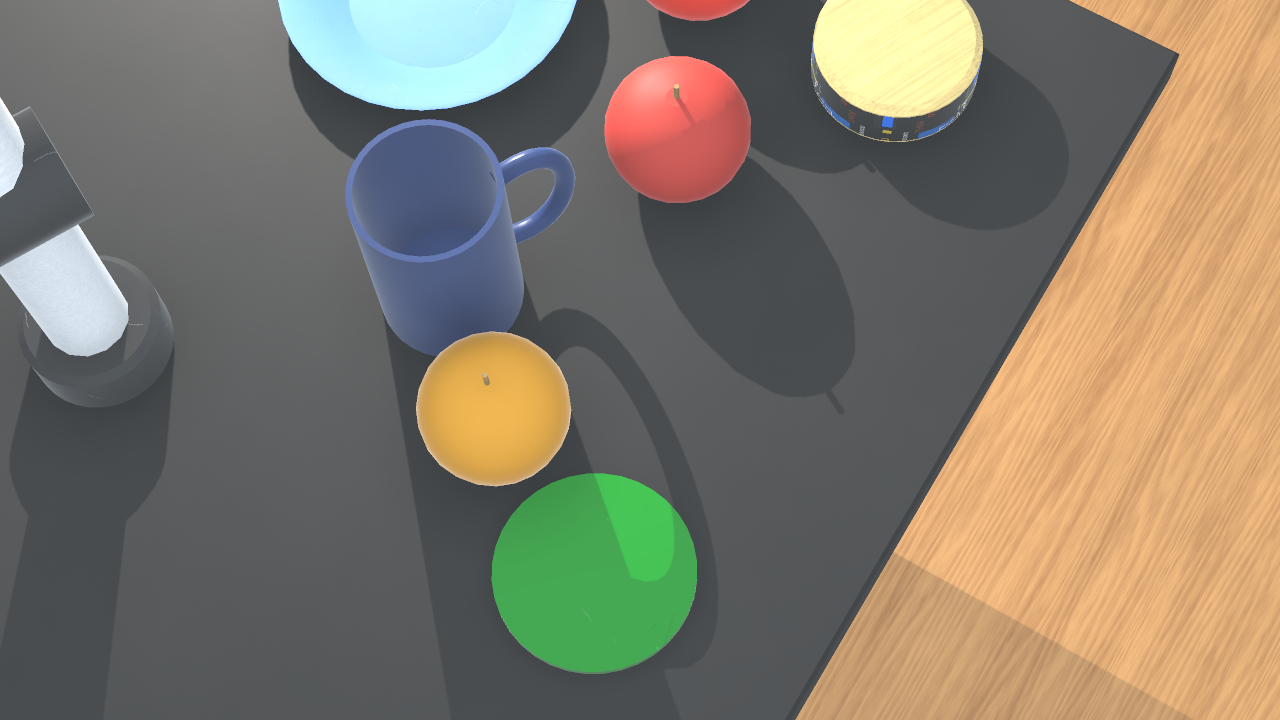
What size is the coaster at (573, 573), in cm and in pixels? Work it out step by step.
True size ≈ 9.6 cm
Opposite edges: (492, 573), (696, 573)
Size in the image = 696 - 492 = 204 px
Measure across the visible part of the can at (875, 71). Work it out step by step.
True size ≈ 8.3 cm
Opposite edges: (811, 71), (978, 71)
Size in the image = 978 - 811 = 167 px
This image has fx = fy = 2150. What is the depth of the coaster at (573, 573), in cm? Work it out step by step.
Distance = focal length * true size / size in the image = 2150 * 9.6 / 204 = 101.2 cm
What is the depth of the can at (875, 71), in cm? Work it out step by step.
Distance = focal length * true size / size in the image = 2150 * 8.3 / 167 = 106.9 cm
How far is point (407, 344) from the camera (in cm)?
105.7
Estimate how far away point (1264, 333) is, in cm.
174.3
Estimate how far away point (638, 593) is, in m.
1.002
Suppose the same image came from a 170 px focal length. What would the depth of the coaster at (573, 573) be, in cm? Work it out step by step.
Distance = focal length * true size / size in the image = 170 * 9.6 / 204 = 8.0 cm
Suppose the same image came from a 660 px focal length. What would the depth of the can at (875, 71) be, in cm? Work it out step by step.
Distance = focal length * true size / size in the image = 660 * 8.3 / 167 = 32.8 cm
